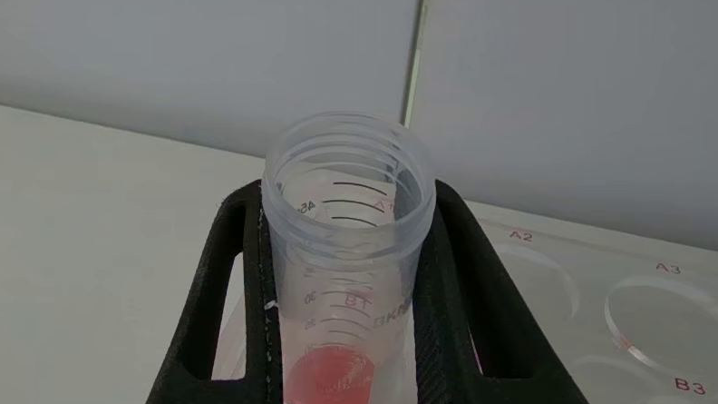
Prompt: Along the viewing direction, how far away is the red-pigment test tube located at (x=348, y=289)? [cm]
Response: 10.9 centimetres

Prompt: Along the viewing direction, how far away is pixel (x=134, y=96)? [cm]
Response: 31.3 centimetres

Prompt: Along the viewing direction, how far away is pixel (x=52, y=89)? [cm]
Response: 32.2 centimetres

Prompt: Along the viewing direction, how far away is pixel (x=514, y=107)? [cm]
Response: 26.9 centimetres

